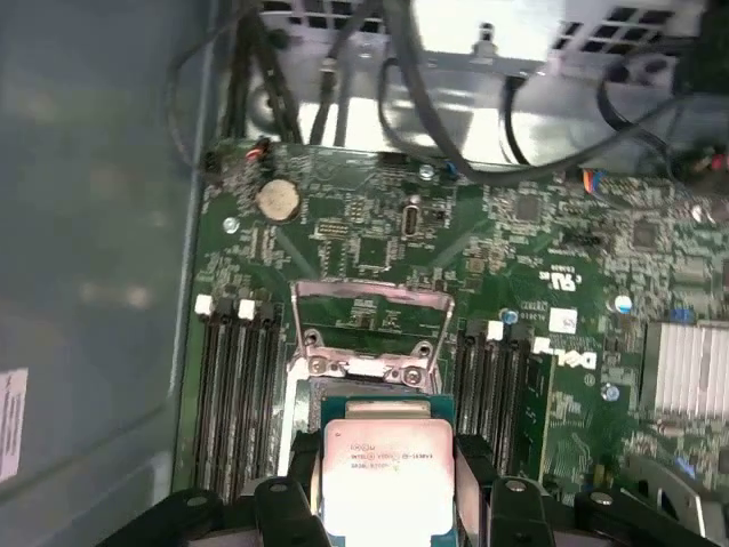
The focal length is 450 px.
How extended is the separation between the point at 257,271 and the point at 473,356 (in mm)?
115

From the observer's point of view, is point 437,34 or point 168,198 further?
point 168,198

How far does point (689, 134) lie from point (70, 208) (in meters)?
0.28

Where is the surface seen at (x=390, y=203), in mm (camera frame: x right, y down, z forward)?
(13, -35, 227)

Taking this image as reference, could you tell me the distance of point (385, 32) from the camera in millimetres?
233

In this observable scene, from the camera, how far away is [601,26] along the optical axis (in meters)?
0.21

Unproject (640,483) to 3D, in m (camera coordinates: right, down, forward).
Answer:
(0.115, 0.087, 0.185)

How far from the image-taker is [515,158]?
23.1cm

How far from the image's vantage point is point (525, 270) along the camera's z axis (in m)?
0.22

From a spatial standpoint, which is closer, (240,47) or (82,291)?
(82,291)

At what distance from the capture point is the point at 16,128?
11.5 cm

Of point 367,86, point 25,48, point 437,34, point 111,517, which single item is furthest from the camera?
point 367,86

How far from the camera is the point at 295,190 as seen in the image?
223mm

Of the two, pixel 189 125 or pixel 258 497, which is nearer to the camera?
pixel 258 497

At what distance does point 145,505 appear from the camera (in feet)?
0.69

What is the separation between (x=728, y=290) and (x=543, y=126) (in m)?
0.12

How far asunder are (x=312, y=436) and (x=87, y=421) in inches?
3.23

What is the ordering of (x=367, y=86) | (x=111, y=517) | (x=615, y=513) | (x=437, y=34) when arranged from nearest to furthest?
(x=615, y=513), (x=437, y=34), (x=111, y=517), (x=367, y=86)

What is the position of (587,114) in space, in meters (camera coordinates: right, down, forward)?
(0.119, -0.084, 0.239)

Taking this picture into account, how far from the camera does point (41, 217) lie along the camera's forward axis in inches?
4.98

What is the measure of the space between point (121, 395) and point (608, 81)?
0.28 m

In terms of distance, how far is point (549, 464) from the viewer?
0.22m

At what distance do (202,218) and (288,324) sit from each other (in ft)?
0.23
